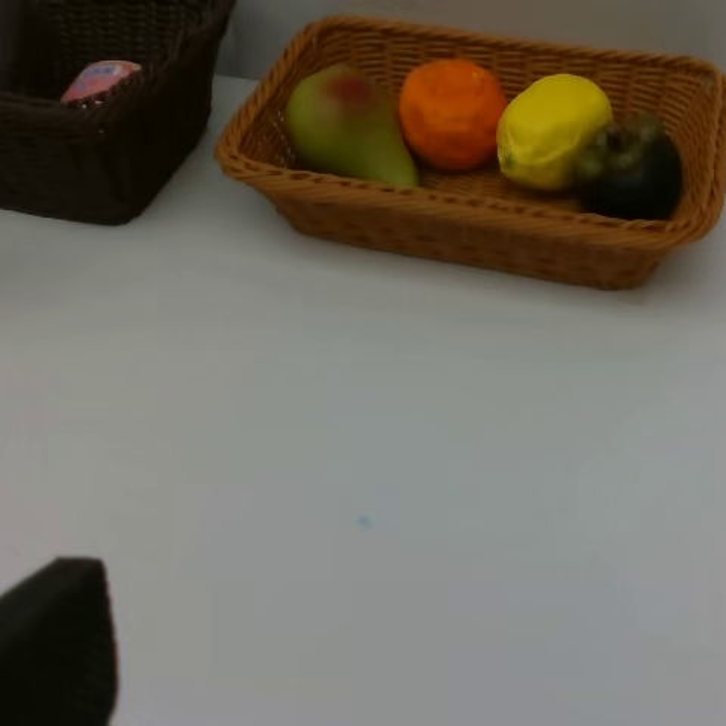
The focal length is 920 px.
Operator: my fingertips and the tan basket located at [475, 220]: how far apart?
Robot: 39.7cm
